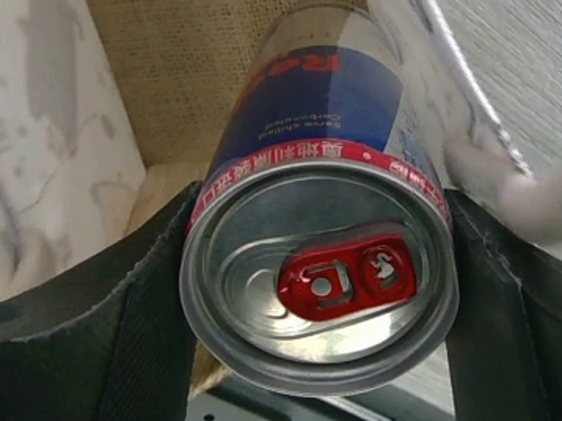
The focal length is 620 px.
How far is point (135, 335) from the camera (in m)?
0.087
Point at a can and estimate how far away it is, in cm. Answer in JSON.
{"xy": [317, 270], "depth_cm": 11.0}
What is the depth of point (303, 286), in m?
0.110
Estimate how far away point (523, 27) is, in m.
0.280
